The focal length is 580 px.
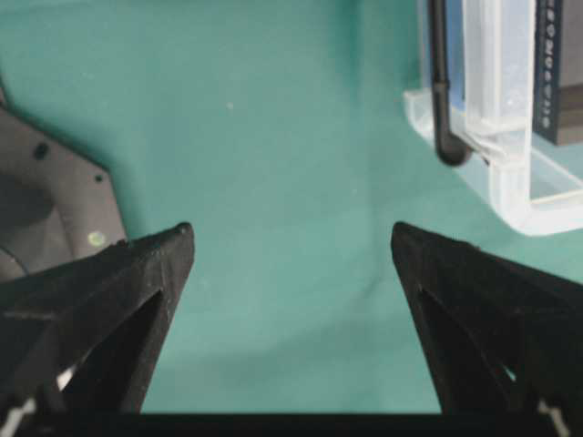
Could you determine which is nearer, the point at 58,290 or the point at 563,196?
the point at 58,290

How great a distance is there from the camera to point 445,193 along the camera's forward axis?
0.444 m

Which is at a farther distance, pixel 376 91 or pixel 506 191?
pixel 376 91

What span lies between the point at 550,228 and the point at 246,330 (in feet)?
0.883

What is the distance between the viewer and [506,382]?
4.86 inches

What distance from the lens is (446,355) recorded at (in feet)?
0.426

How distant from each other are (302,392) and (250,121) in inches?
10.08

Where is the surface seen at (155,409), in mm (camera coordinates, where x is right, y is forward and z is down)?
(-110, 502, 169)

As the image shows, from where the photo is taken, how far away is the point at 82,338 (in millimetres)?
98

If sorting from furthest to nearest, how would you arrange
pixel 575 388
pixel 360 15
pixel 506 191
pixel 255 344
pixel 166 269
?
pixel 255 344, pixel 360 15, pixel 506 191, pixel 166 269, pixel 575 388

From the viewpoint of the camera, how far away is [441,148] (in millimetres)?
325

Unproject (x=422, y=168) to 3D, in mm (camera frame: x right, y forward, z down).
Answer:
(104, 432, -34)

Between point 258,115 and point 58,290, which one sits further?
point 258,115

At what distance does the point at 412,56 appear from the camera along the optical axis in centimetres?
39.3

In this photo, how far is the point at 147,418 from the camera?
77 mm

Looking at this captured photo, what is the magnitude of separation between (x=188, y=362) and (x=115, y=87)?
0.772ft

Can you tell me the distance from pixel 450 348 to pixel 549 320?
0.139 ft

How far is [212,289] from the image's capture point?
1.494 ft

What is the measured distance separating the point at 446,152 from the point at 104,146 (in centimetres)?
22.4

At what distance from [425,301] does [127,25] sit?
0.291 m

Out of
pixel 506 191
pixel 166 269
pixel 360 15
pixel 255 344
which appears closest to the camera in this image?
pixel 166 269

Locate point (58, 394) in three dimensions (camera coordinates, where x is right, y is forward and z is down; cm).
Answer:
(-3.5, 9.1, 2.9)

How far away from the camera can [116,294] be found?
0.366 feet
